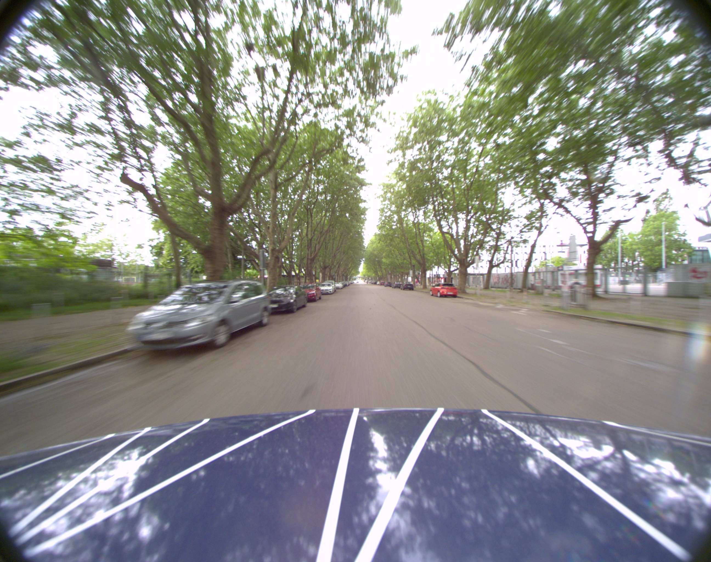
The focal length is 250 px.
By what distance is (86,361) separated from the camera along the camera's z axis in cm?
528

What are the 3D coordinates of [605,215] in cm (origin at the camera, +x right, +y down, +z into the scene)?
(2297, -631, 2304)

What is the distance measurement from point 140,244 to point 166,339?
46.1 meters

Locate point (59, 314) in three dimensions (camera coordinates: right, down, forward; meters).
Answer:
(-12.47, 1.30, 10.46)

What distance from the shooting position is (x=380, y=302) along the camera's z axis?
1849cm

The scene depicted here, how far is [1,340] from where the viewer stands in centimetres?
682

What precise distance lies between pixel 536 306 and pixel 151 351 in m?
18.8

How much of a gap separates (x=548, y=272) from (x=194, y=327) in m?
45.5

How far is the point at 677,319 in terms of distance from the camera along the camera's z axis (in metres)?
10.5

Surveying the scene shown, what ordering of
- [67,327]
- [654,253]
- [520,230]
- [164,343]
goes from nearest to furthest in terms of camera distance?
[164,343] < [67,327] < [520,230] < [654,253]

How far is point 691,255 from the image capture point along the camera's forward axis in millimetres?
59255

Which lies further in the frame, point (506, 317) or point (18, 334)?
point (506, 317)

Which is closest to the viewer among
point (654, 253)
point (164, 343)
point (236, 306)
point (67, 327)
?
point (164, 343)

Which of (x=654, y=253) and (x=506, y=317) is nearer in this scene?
(x=506, y=317)

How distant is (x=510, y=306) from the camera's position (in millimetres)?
16229

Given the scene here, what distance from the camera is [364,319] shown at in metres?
10.6

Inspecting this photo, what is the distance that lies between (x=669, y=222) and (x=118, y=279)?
101 m

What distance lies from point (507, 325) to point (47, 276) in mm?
20791

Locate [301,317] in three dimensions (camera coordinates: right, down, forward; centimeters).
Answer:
(-262, 160, 1186)

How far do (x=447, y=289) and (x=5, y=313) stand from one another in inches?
1052

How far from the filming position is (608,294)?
24.3 m

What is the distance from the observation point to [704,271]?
17.7m
